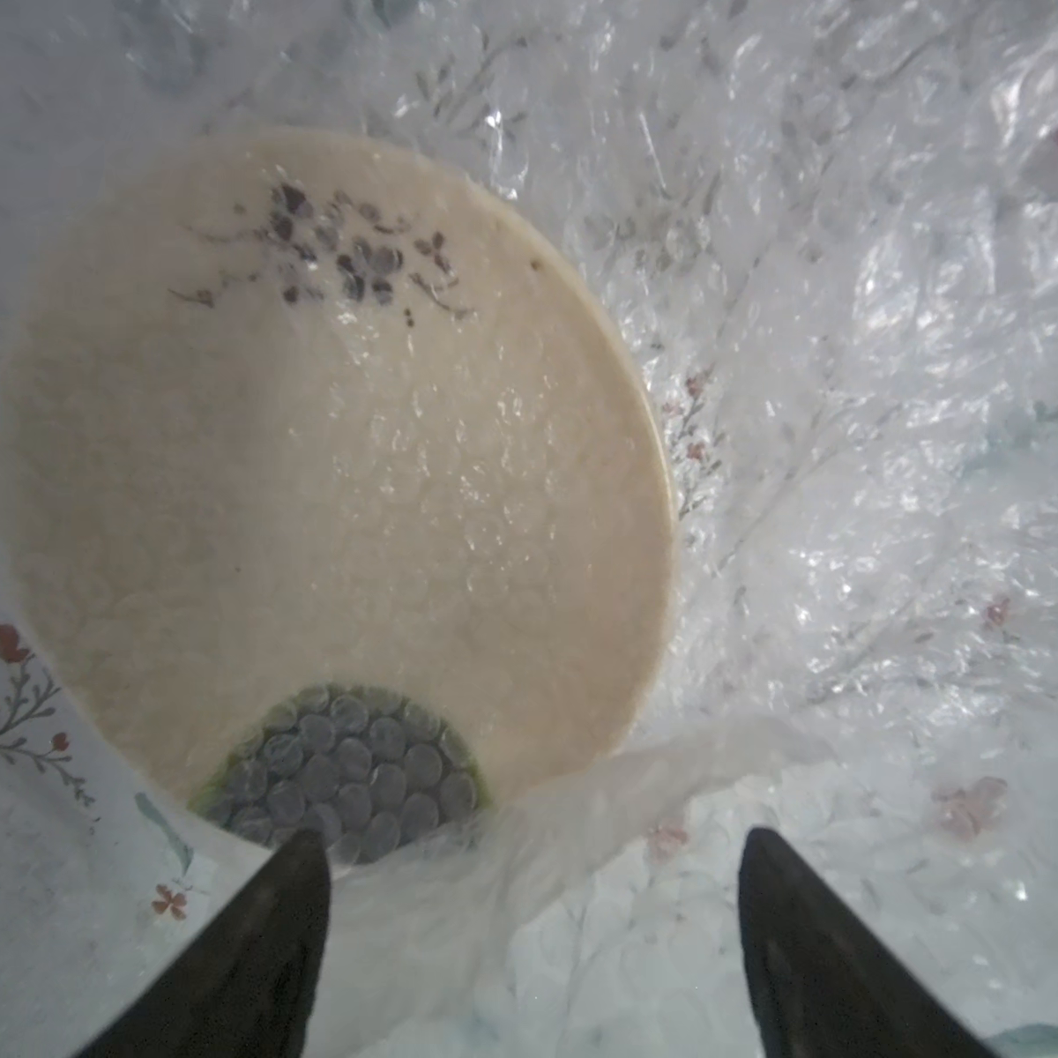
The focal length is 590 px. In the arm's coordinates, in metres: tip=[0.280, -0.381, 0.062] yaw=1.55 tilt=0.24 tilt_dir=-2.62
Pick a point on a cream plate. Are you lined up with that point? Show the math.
Cream plate: at (334, 477)
Going straight down, the gripper lands at: (571, 682)
Gap right in the image: about -0.055 m
Gap up in the image: about 0.048 m
Image right, in the arm's axes = (cos(yaw), sin(yaw)) = (cos(1.55), sin(1.55)) = (0.021, 1.000)
Image up, in the arm's axes = (-sin(yaw), cos(yaw)) = (-1.000, 0.021)
Move = gap right * image right + gap up * image up = -0.055 * (0.021, 1.000) + 0.048 * (-1.000, 0.021) = (-0.049, -0.054) m
Target = tip + move = (0.280, -0.381) + (-0.049, -0.054) = (0.231, -0.435) m
Length of the move = sqrt((-0.049)^2 + (-0.054)^2) = 0.073 m
Lined up (within 0.02 m)? 0.073 >= 0.02, so no
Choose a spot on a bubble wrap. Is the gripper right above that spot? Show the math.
Bubble wrap: at (1022, 367)
Going straight down, the gripper lands at: (571, 682)
Gap right in the image: about 0.089 m
Gap up in the image: about 0.071 m
Image right, in the arm's axes = (cos(yaw), sin(yaw)) = (cos(1.55), sin(1.55)) = (0.021, 1.000)
Image up, in the arm's axes = (-sin(yaw), cos(yaw)) = (-1.000, 0.021)
Move = gap right * image right + gap up * image up = 0.089 * (0.021, 1.000) + 0.071 * (-1.000, 0.021) = (-0.069, 0.090) m
Target = tip + move = (0.280, -0.381) + (-0.069, 0.090) = (0.211, -0.291) m
Length of the move = sqrt((-0.069)^2 + 0.090^2) = 0.113 m
Lined up (within 0.02 m)? 0.113 >= 0.02, so no
